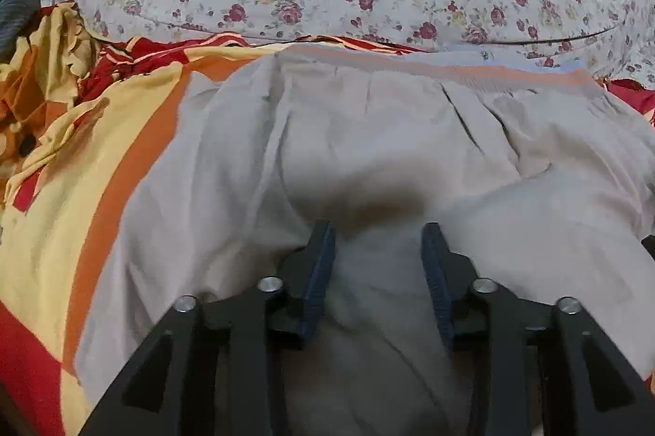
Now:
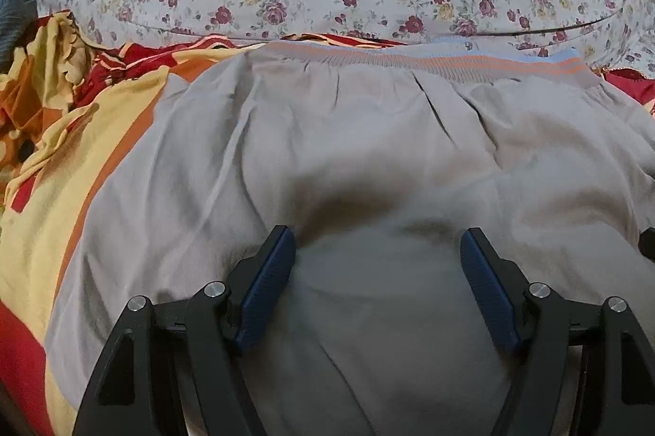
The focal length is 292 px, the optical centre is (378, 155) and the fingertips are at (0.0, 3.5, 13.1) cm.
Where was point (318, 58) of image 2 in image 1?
[348, 63]
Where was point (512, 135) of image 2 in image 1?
[534, 146]
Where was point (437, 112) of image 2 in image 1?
[464, 120]
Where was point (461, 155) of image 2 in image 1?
[488, 163]
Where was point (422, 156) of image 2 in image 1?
[453, 162]
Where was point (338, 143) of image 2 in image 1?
[379, 147]
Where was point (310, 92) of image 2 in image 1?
[342, 96]
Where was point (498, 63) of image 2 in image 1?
[514, 73]
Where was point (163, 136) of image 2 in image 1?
[202, 137]
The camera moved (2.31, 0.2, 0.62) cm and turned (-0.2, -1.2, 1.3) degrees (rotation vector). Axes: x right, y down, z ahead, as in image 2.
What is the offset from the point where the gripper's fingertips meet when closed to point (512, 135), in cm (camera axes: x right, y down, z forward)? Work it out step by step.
Same point in image 1: (534, 146)
Lens distortion: too large to triangulate
Depth ≈ 14.3 cm
Right of the camera ≈ 7.1 cm
Down from the camera ≈ -1.1 cm
Offset = (right, down, depth) − fingertips = (7.1, -1.1, 14.3) − (0.0, 3.5, 13.1) = (7.1, -4.6, 1.2) cm
Would closing now pinch that exact spot? no
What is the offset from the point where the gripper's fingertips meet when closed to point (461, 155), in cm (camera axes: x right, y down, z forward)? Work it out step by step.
Same point in image 1: (488, 163)
Lens distortion: too large to triangulate
Depth ≈ 14.1 cm
Right of the camera = (x − centre x) × depth / focal length = (461 − 378) × 14.1 / 292 = 4.0 cm
Down from the camera = (y − centre y) × depth / focal length = (155 − 155) × 14.1 / 292 = 0.0 cm
Offset = (right, down, depth) − fingertips = (4.0, 0.0, 14.1) − (0.0, 3.5, 13.1) = (4.0, -3.5, 1.0) cm
Would closing now pinch that exact spot? no
